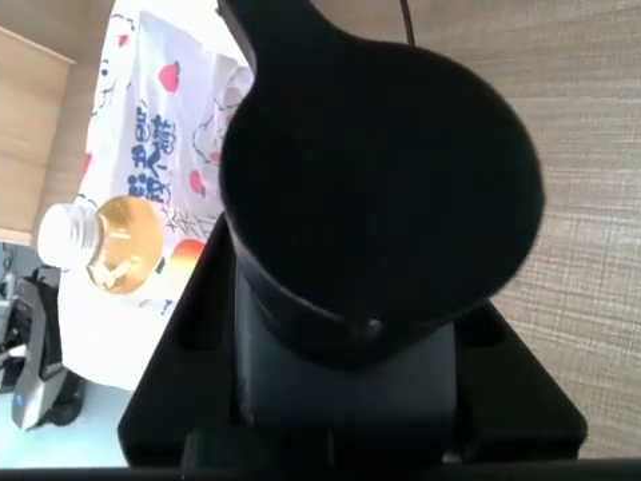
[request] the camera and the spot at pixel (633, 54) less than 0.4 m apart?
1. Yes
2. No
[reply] 1
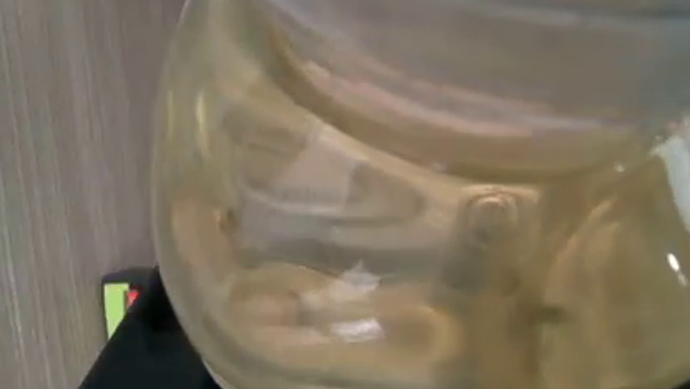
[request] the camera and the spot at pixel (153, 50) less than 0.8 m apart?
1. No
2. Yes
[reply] 2
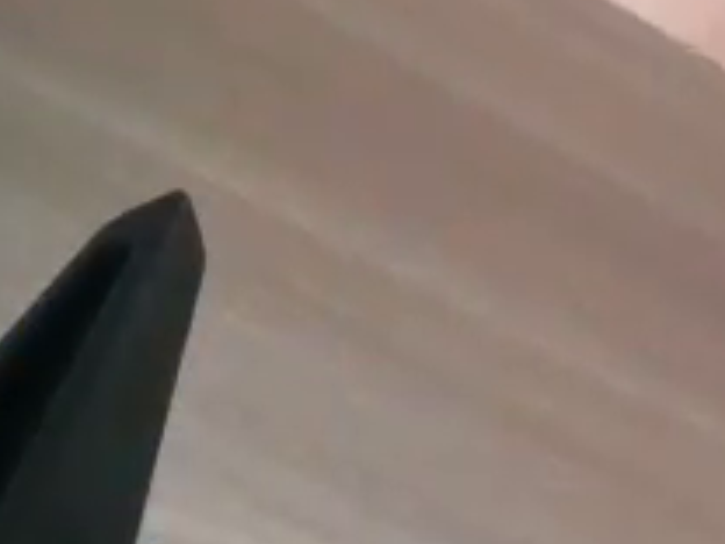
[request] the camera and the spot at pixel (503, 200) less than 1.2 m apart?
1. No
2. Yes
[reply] 2
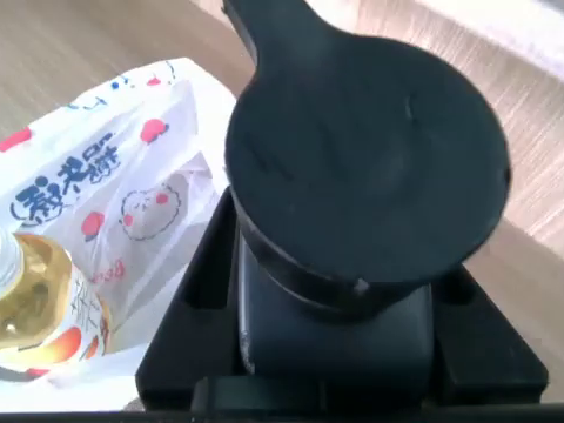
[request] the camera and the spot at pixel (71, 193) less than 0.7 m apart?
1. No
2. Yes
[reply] 2
